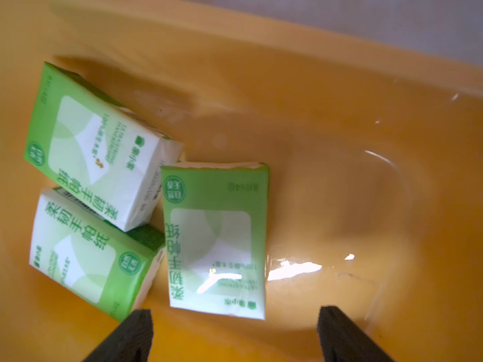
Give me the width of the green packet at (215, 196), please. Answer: 50 mm
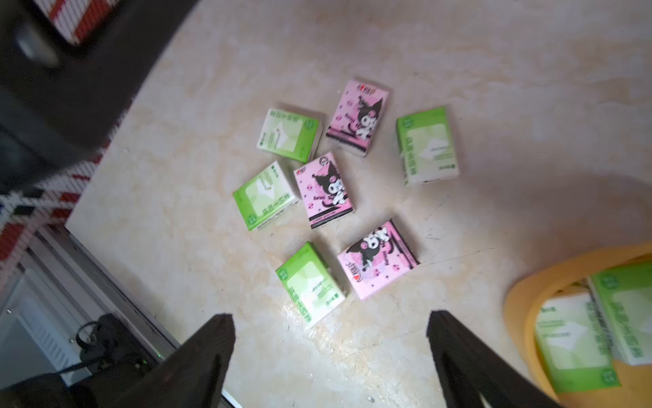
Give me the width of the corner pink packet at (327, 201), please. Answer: 51 mm
